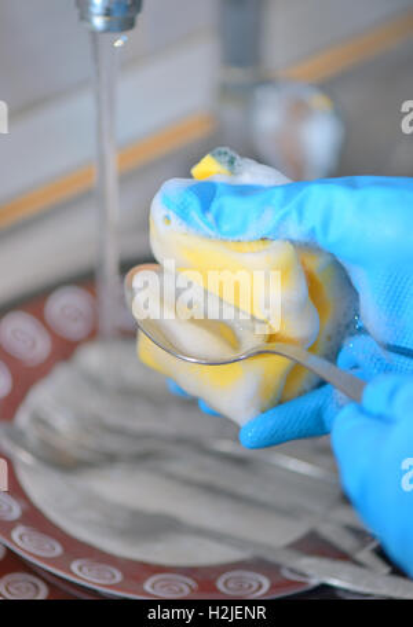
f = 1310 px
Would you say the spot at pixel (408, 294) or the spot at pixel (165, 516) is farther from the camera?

spot at pixel (165, 516)

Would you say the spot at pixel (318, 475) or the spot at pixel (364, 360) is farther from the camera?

spot at pixel (318, 475)

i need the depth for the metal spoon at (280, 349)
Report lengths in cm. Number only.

53.7

